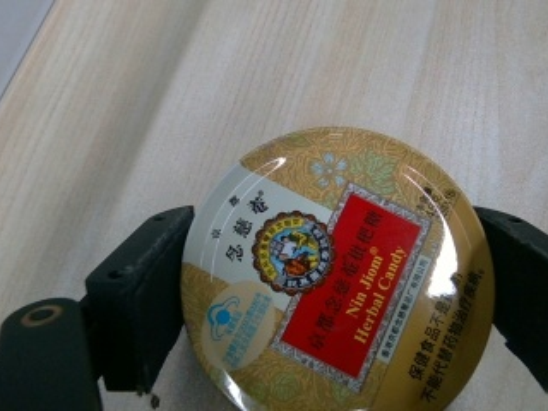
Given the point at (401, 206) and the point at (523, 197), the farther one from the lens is the point at (523, 197).
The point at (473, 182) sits 11.0 centimeters from the camera.
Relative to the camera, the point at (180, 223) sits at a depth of 8.6 centimeters.
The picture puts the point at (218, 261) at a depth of 7.7 centimeters.
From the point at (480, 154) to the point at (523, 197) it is 1.8 centimeters.
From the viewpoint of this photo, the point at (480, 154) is 11.2 centimeters away.
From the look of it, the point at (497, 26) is 12.1 centimeters from the camera.
